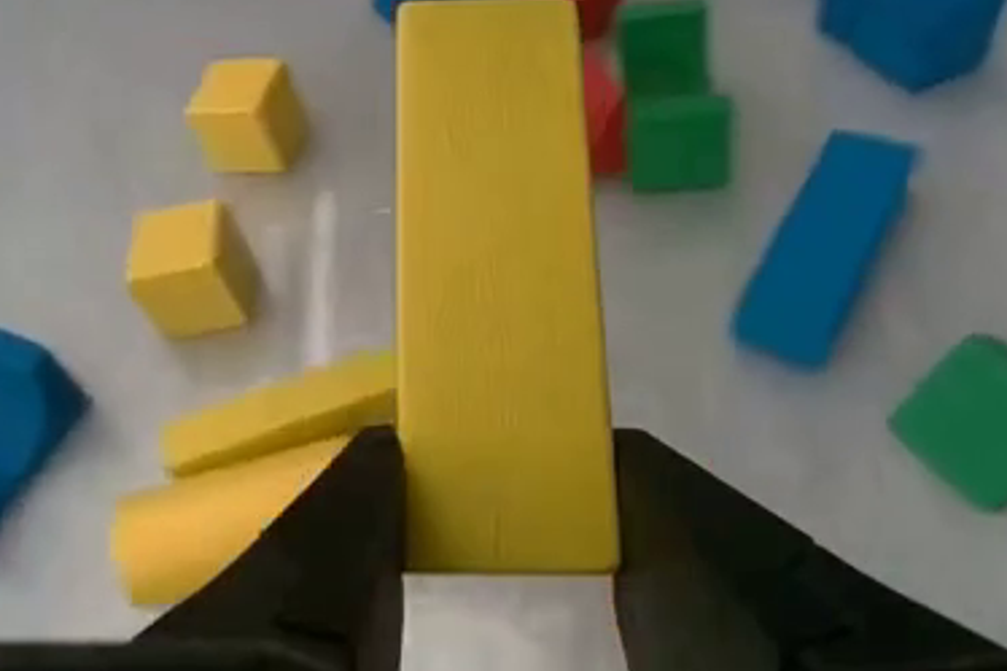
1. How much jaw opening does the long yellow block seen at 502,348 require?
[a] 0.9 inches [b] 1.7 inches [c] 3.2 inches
[a] 0.9 inches
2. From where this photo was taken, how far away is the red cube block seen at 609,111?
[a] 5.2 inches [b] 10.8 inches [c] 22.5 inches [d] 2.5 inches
[b] 10.8 inches
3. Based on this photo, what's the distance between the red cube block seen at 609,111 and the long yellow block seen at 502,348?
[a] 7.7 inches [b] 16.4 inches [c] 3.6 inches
[a] 7.7 inches
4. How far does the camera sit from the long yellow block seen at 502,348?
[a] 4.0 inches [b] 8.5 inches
[a] 4.0 inches
